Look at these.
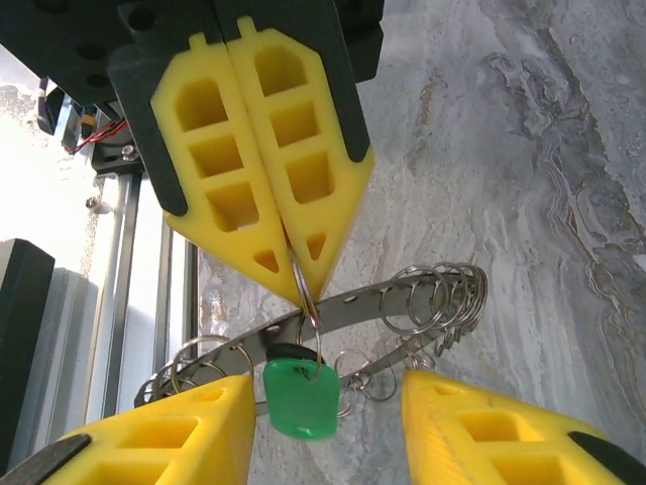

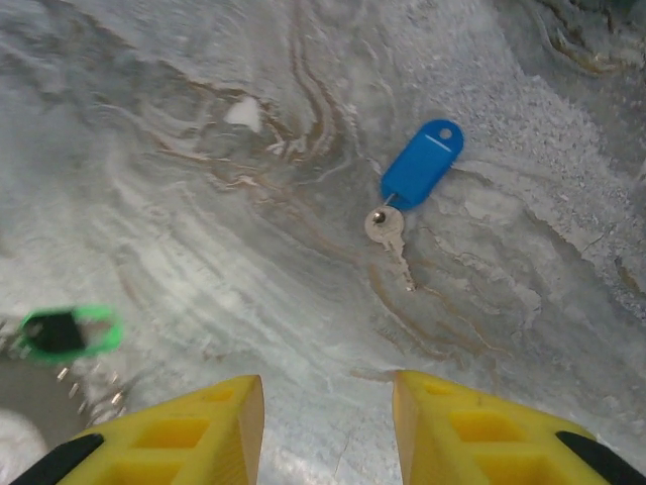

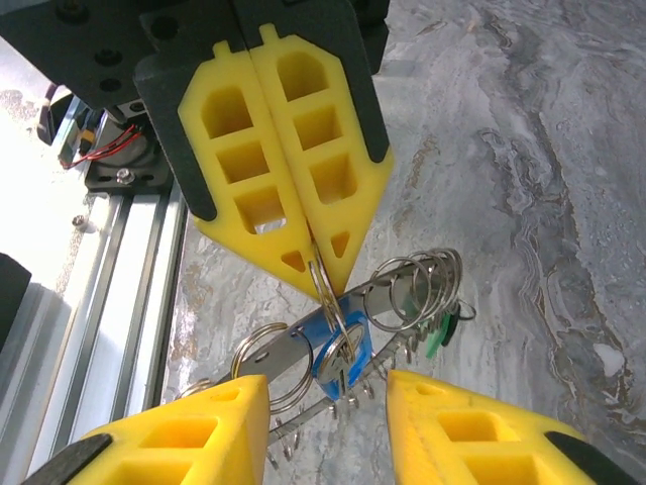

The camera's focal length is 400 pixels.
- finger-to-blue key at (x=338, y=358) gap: 0.024 m
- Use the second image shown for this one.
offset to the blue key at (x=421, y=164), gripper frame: 0.044 m to the right, then 0.027 m up, then 0.111 m forward
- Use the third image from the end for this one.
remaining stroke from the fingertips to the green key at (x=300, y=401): 0.010 m
